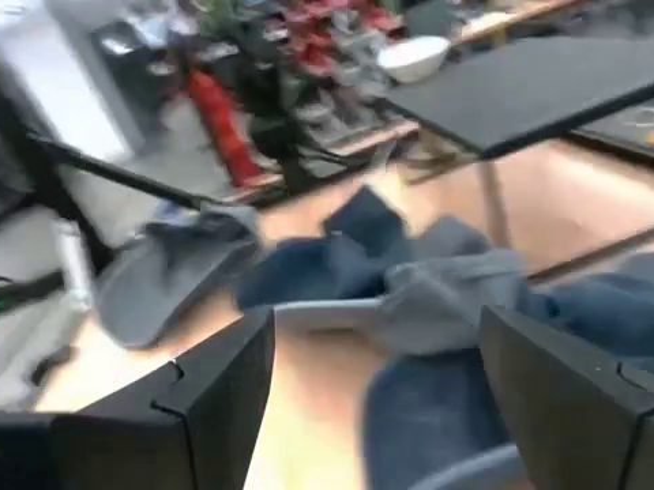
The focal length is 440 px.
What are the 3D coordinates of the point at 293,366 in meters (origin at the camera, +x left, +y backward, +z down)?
(0.029, -0.388, 0.107)

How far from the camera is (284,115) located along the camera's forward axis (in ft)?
2.285

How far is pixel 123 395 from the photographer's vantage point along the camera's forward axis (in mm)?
63

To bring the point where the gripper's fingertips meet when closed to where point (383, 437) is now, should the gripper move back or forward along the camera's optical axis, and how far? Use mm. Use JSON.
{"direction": "forward", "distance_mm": 170}

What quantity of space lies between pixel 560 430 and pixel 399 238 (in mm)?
330

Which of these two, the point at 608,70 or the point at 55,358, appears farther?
the point at 55,358

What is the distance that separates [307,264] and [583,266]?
0.887 ft

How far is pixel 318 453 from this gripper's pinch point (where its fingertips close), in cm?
23.3

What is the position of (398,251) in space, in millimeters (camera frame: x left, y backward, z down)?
(-64, -396, 5)

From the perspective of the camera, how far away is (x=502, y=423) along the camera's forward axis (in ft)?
0.863

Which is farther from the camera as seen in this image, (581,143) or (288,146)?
(288,146)

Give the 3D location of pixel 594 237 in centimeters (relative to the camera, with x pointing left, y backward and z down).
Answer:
(-24.4, -39.4, -0.7)

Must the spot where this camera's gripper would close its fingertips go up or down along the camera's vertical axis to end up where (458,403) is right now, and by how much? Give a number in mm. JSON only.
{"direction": "down", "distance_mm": 83}

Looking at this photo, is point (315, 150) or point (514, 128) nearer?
point (514, 128)

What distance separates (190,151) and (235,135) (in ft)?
1.436

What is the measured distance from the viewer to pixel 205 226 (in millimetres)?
611

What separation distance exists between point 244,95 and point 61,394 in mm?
456

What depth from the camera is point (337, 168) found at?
0.760m

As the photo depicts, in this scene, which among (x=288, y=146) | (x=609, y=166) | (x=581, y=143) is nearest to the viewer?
(x=609, y=166)

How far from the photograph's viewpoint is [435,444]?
10.41 inches

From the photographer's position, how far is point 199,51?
540 mm

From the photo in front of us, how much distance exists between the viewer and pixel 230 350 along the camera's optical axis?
79 millimetres

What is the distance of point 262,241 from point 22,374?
13.20 inches

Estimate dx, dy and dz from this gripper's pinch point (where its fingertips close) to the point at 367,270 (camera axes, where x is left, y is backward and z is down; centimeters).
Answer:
(-2.2, -27.1, 0.2)

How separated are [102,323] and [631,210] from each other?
59.4cm

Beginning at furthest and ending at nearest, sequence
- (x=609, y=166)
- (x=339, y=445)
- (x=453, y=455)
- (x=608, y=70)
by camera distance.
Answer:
(x=609, y=166) > (x=608, y=70) > (x=339, y=445) > (x=453, y=455)

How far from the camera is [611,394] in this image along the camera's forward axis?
62 millimetres
